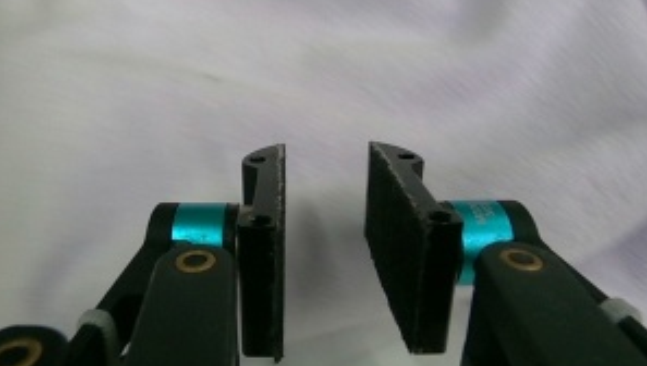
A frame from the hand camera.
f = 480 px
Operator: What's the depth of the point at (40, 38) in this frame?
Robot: 6.9 in
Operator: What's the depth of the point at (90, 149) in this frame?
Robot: 6.3 in
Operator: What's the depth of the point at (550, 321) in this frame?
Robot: 2.4 in
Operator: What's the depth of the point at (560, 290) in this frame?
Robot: 2.6 in
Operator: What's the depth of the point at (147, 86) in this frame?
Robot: 6.8 in
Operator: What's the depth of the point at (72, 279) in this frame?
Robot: 6.0 in
